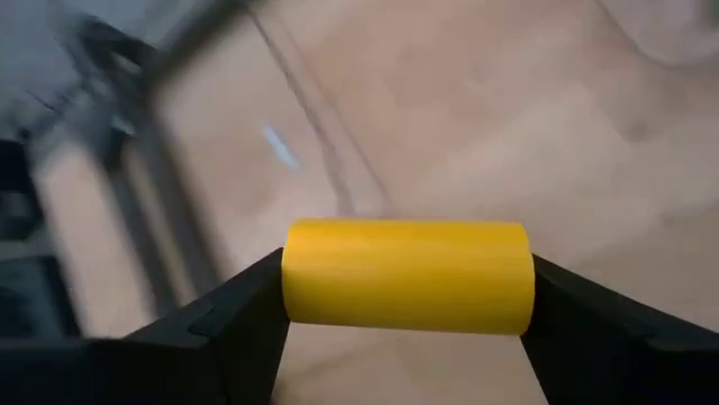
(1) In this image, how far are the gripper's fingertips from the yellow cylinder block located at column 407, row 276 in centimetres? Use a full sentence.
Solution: The straight-line distance between the gripper tips and the yellow cylinder block located at column 407, row 276 is 2.5 centimetres.
